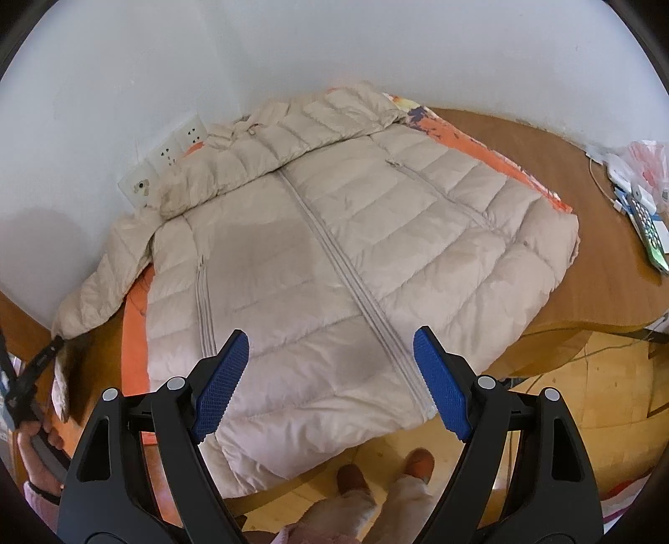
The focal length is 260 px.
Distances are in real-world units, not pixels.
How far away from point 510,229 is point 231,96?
28.46 inches

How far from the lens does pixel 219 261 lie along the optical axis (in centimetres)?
24.9

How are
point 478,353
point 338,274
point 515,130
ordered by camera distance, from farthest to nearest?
point 515,130 → point 338,274 → point 478,353

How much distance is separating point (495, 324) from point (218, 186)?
13.80 inches

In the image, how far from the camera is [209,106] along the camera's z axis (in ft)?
1.67

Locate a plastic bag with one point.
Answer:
(649, 166)

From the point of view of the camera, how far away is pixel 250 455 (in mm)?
133

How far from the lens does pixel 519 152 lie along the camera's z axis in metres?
0.31

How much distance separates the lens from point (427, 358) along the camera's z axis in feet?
0.31

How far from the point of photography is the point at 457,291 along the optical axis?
0.17 m

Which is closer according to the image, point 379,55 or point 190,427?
point 190,427

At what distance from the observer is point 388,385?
5.86 inches

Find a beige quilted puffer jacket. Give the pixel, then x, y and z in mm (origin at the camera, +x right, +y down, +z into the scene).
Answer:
(347, 260), at (15, -10, 212)

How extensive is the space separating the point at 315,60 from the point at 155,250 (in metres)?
0.52

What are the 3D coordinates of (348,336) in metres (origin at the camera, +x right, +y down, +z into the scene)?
(0.013, 0.043, 0.172)

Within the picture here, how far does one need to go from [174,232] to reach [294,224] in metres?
0.18

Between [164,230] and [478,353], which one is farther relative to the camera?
[164,230]

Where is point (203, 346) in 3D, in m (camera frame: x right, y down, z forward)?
(-0.108, 0.063, 0.194)

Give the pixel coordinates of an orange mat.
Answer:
(136,331)

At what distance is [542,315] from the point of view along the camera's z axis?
6.14 inches
